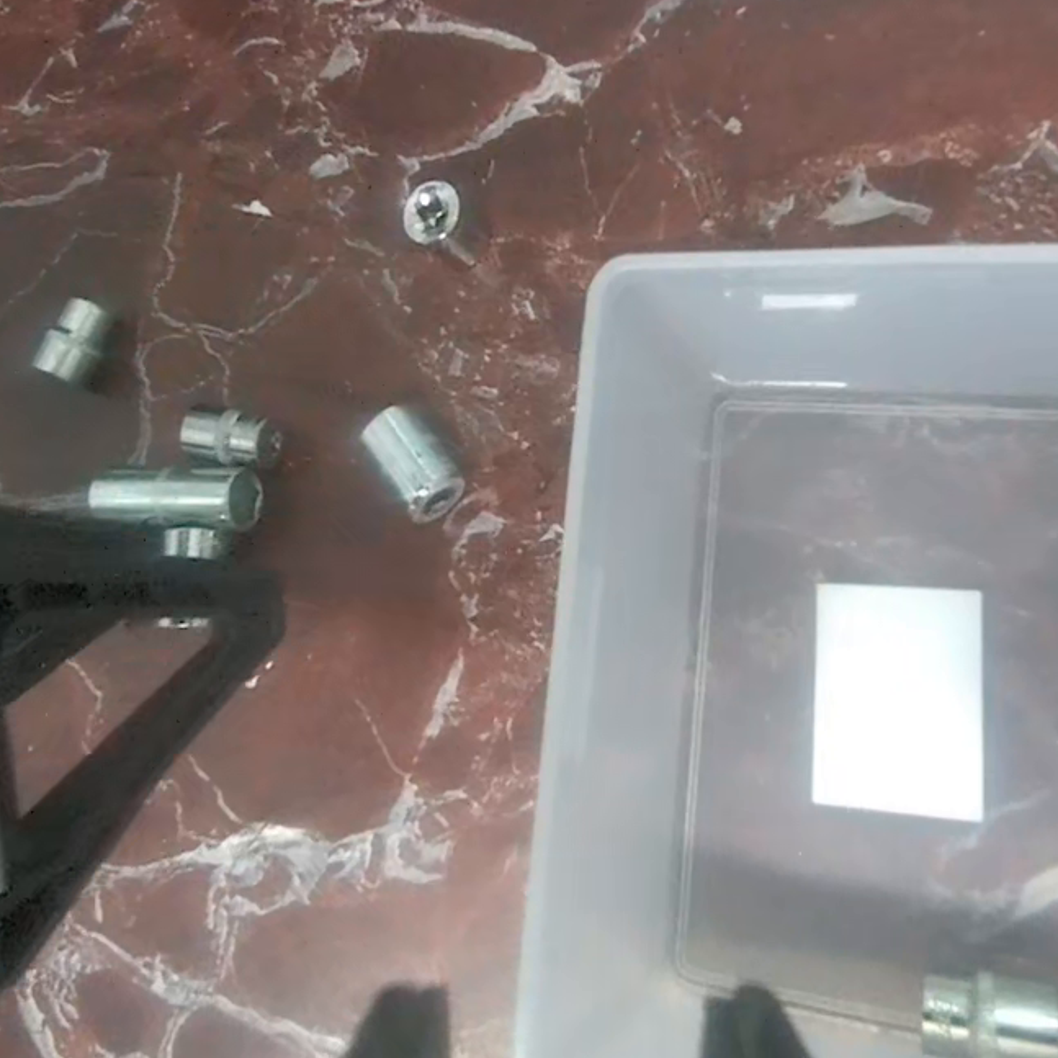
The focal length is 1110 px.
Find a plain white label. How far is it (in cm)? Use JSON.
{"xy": [892, 641], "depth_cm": 24.8}
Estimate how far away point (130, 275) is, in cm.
34.9
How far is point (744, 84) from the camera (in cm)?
29.1
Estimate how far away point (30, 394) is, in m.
0.352
